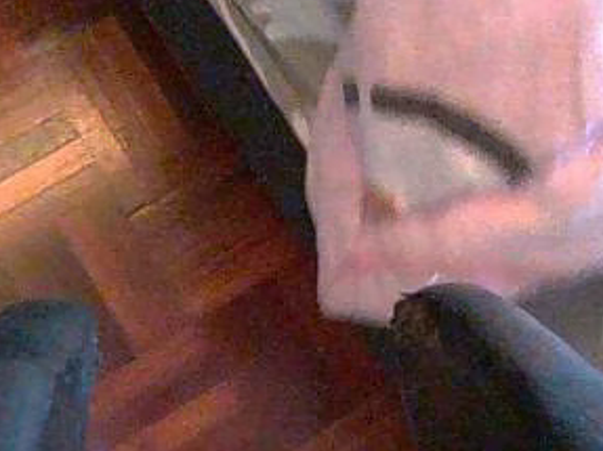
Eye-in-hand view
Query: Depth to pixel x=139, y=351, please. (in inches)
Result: The camera is 26.0 inches from pixel x=139, y=351.
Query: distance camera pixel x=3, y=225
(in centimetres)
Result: It's about 65.3 centimetres away.
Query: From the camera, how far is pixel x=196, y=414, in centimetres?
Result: The depth is 66.4 centimetres.
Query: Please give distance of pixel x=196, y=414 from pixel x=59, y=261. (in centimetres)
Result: Best guess: 16.5 centimetres.
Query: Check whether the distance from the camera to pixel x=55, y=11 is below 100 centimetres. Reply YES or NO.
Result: YES
